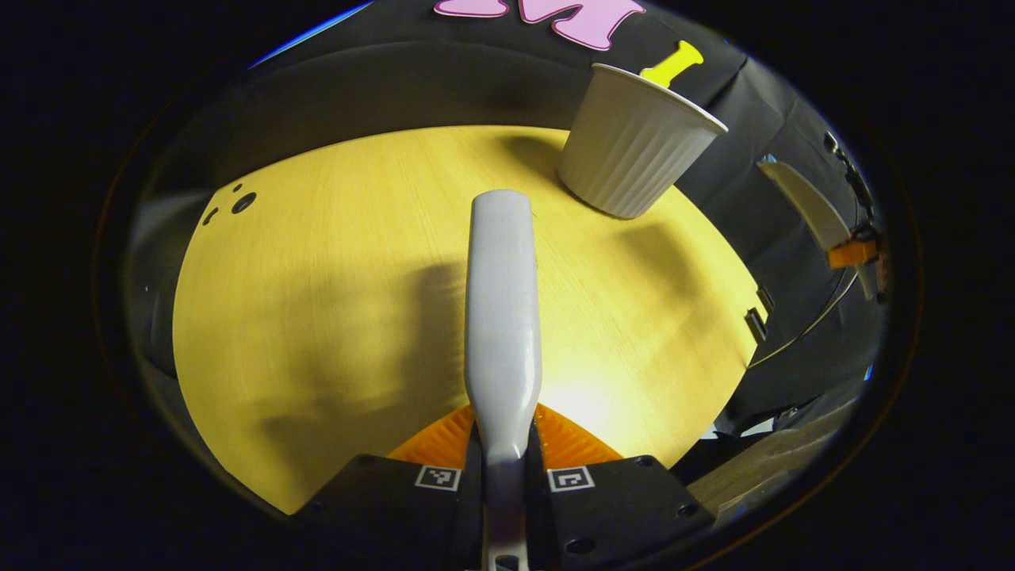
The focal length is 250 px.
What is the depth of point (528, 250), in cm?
12.1
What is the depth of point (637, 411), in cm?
18.3
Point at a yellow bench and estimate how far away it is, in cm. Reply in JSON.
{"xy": [317, 277], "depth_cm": 18.2}
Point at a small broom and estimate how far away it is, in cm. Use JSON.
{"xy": [503, 301], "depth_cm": 10.7}
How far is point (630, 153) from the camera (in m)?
0.213
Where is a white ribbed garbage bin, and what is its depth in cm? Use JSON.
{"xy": [634, 151], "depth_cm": 20.6}
